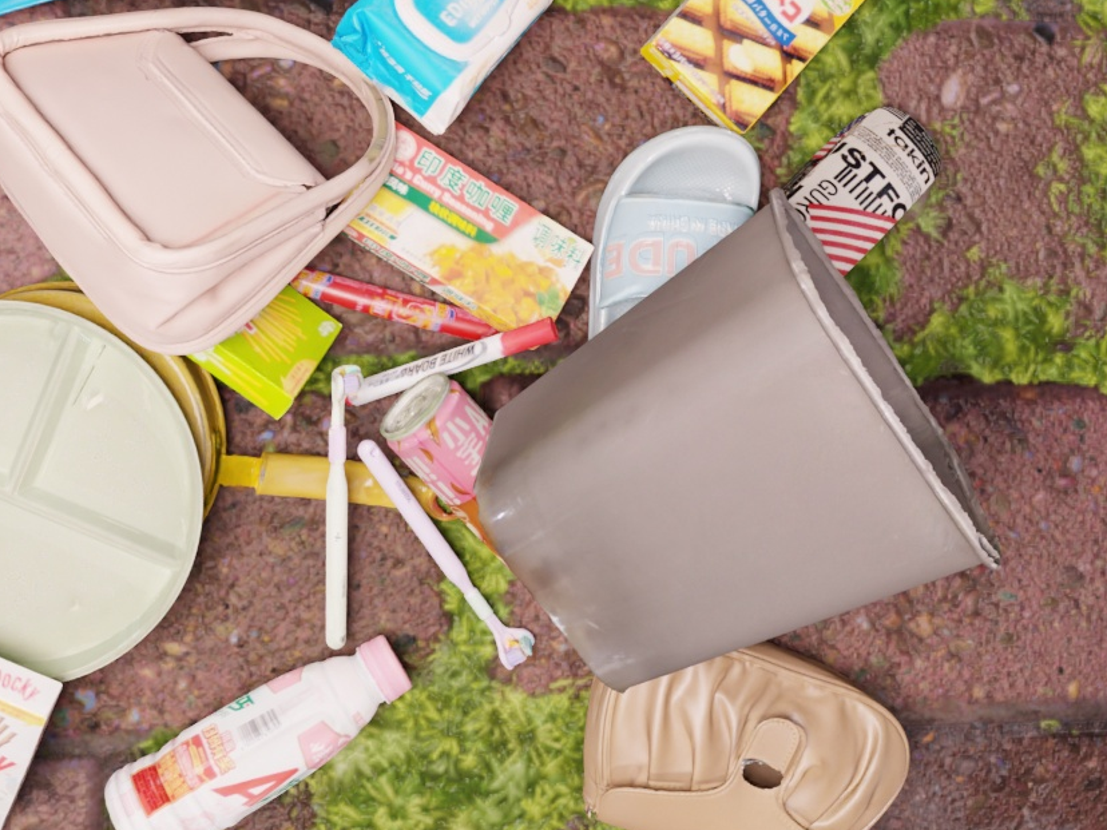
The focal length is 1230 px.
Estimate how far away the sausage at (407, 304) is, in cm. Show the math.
Edge pixels: (293, 279), (495, 331)
Actual span across the line of sight: about 13.5 cm
Span in the image = sqrt((495 - 293)^2 + (331 - 279)^2) = 209 px
Depth = focal length * actual span / span in the image = 1230 * 13.5 / 209 = 79.4 cm
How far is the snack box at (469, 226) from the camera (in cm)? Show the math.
Edge pixels: (383, 186), (565, 302)
Actual span across the line of sight: about 13.9 cm
Span in the image = sqrt((565 - 383)^2 + (302 - 186)^2) = 216 px
Depth = focal length * actual span / span in the image = 1230 * 13.9 / 216 = 79.2 cm
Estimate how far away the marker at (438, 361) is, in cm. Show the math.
Edge pixels: (346, 396), (557, 327)
Actual span across the line of sight: about 14.1 cm
Span in the image = sqrt((557 - 346)^2 + (396 - 327)^2) = 222 px
Depth = focal length * actual span / span in the image = 1230 * 14.1 / 222 = 78.1 cm
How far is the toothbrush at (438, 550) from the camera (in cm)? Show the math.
Edge pixels: (369, 439), (525, 662)
Actual span across the line of sight: about 17.5 cm
Span in the image = sqrt((525 - 369)^2 + (662 - 439)^2) = 272 px
Depth = focal length * actual span / span in the image = 1230 * 17.5 / 272 = 79.1 cm
